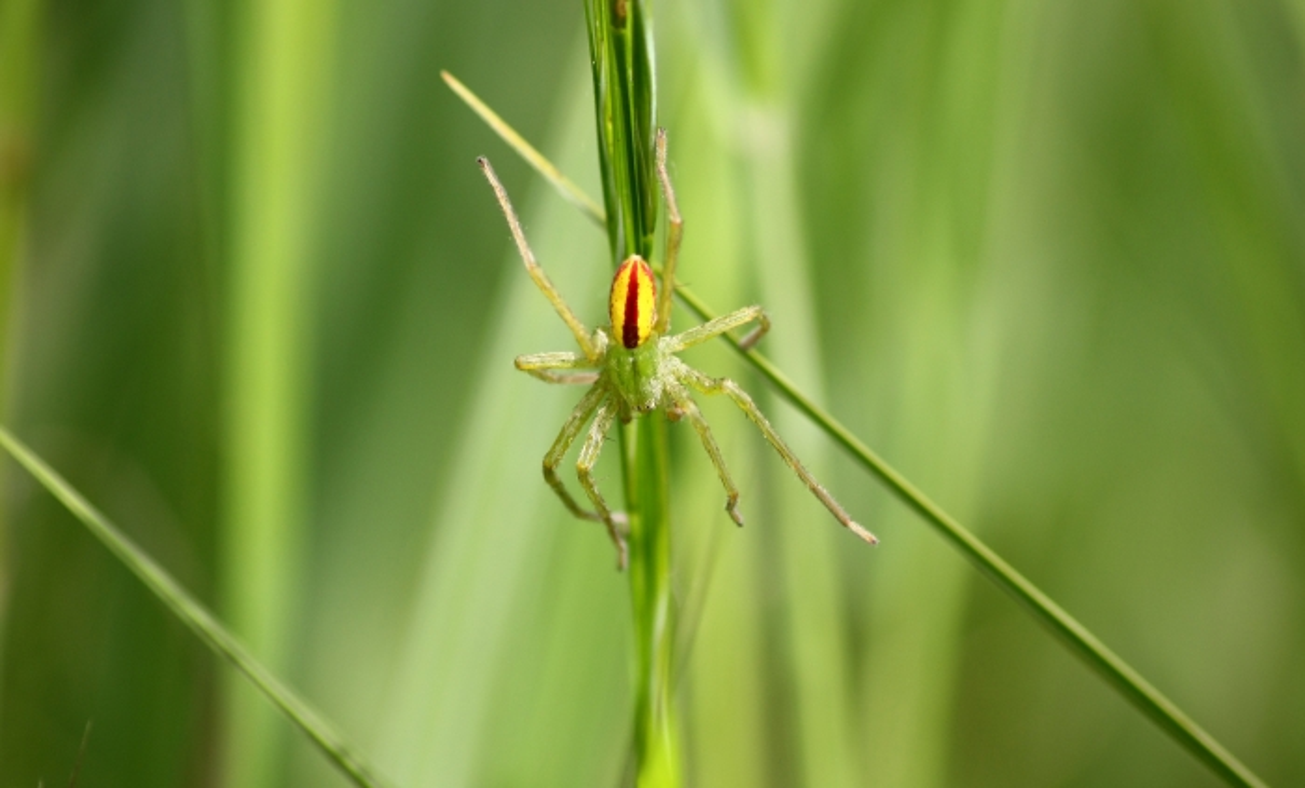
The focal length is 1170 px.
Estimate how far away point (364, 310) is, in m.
0.078
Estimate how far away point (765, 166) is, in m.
0.066
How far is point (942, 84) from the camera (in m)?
0.071
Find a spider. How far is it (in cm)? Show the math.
Position in the image: (640, 367)
Edge pixels: (483, 159), (741, 524)
Apparent size = sqrt((741 - 483)^2 + (524 - 159)^2) = 447 px
Physical size: about 2.4 cm
Depth = focal length * physical size / apparent size = 1170 * 2.4 / 447 = 6.3 cm
